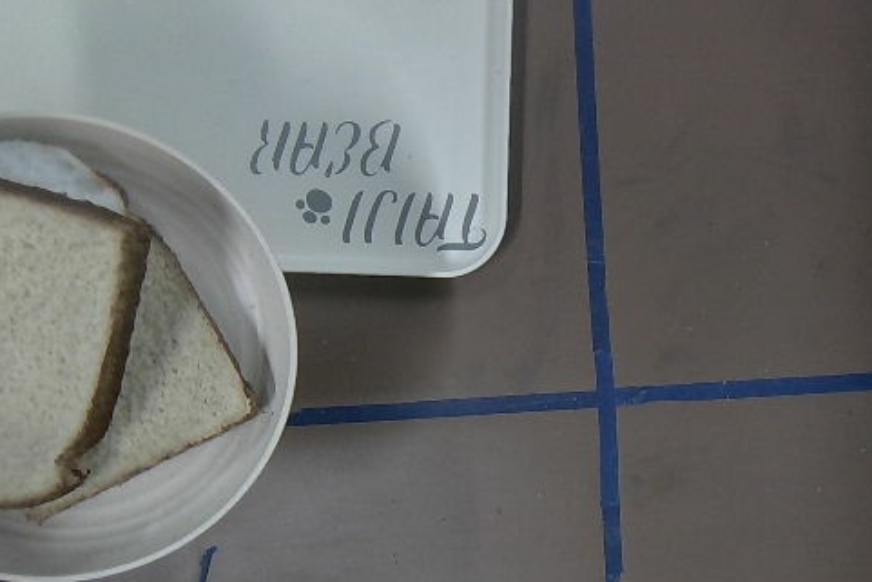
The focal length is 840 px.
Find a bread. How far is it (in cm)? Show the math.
Pixel: (53, 260)
Edge pixels: (58, 196), (58, 495)
Span in the image = 495 - 196 = 299 px
Real span ~ 12.2 cm
Distance from the camera = focal length * real span / span in the image = 840 * 12.2 / 299 = 34.3 cm
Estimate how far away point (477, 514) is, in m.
0.480
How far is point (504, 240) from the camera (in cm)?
46.9
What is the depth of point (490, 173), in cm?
46.4
